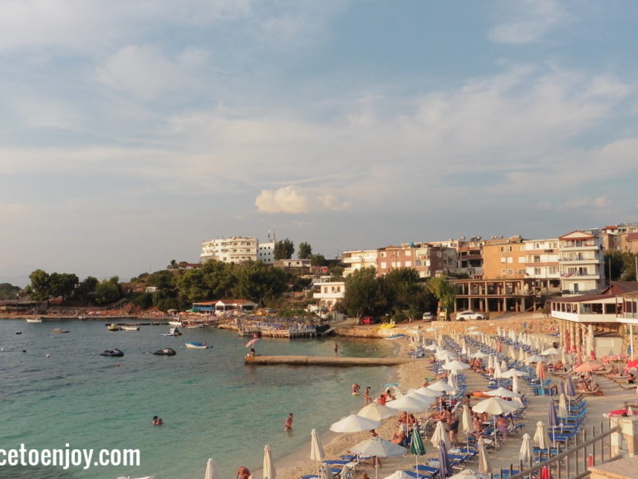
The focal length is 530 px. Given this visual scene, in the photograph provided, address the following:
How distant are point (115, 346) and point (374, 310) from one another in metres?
35.2

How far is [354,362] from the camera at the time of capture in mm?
46399

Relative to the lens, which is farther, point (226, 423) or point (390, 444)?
point (226, 423)

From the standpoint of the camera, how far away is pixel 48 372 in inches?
1871

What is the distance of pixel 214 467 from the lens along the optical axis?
48.0ft

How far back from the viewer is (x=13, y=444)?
24.7 metres

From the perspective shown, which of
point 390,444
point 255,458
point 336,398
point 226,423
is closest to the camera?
point 390,444

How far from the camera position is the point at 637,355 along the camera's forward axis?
3696 centimetres

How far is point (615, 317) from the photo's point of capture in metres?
38.8

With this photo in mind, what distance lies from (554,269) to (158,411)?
62.4m

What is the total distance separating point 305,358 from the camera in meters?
47.6

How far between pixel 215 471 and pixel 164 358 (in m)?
41.9

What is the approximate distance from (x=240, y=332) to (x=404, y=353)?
106 feet

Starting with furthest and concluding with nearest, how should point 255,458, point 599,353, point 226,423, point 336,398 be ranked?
point 599,353
point 336,398
point 226,423
point 255,458

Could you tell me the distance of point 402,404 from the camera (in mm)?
20296

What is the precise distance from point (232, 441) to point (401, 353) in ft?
96.9

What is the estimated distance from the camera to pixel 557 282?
75.0 m

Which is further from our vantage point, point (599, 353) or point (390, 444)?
point (599, 353)

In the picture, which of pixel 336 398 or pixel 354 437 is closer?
pixel 354 437

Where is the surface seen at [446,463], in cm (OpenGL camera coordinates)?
(356, -627, -1498)

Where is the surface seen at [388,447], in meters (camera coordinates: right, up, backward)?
(2.06, -6.21, -15.90)

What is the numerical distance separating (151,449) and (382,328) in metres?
47.3

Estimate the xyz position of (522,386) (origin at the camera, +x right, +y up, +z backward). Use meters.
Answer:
(10.11, -7.31, -26.80)
